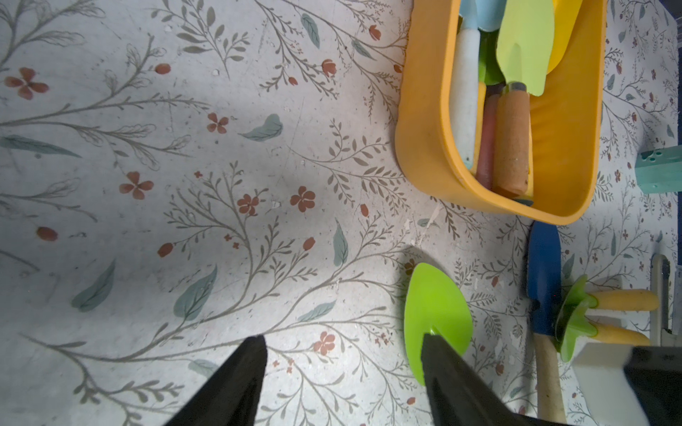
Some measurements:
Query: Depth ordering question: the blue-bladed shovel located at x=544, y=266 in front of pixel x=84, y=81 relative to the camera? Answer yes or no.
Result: no
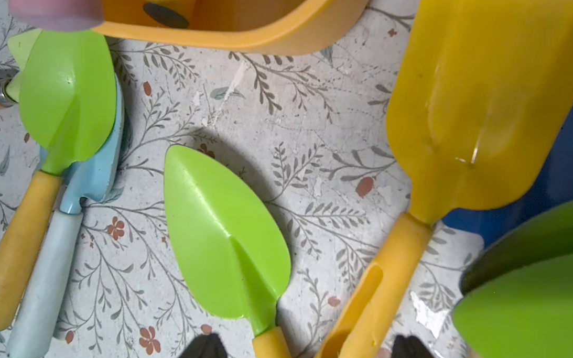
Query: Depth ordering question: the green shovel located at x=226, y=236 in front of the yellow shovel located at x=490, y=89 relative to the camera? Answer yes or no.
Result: no
